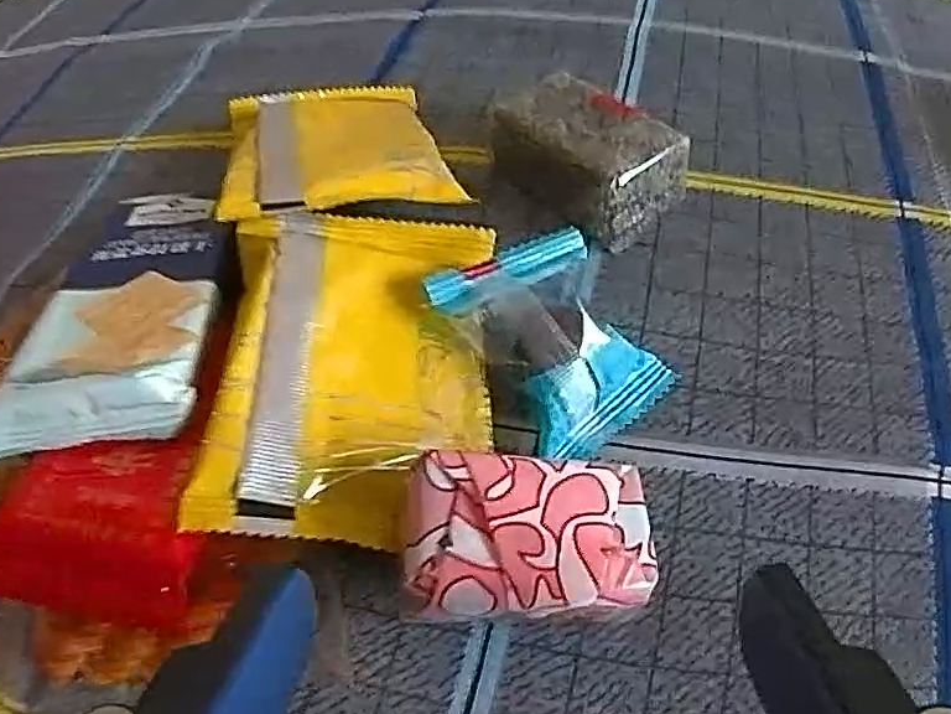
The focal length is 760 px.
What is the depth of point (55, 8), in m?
0.420
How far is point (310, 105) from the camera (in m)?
0.248
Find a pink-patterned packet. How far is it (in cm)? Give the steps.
Position in the image: (507, 536)
Edges: (405, 534), (650, 534)
Size in the image = 650 − 405 = 245 px
Real size ≈ 4.9 cm
Depth = focal length × real size ÷ size in the image = 760 × 4.9 ÷ 245 = 15.2 cm
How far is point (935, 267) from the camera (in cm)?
21.7
